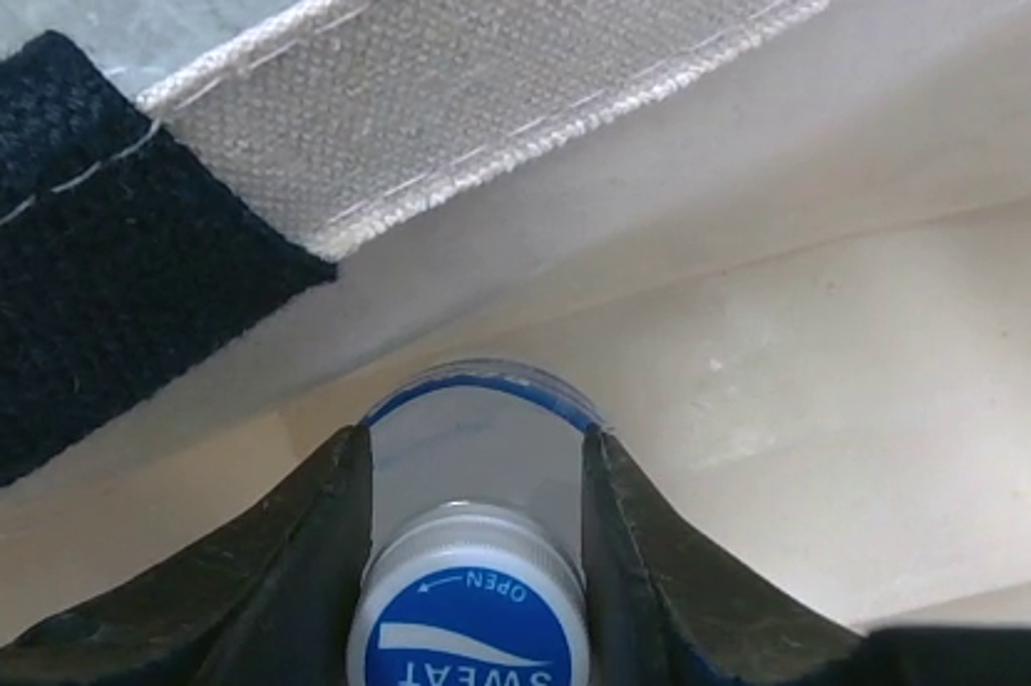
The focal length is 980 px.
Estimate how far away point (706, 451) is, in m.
0.316
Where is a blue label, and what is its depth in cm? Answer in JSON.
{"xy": [468, 652], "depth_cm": 11.0}
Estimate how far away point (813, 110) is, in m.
0.110
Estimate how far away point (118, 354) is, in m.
0.080
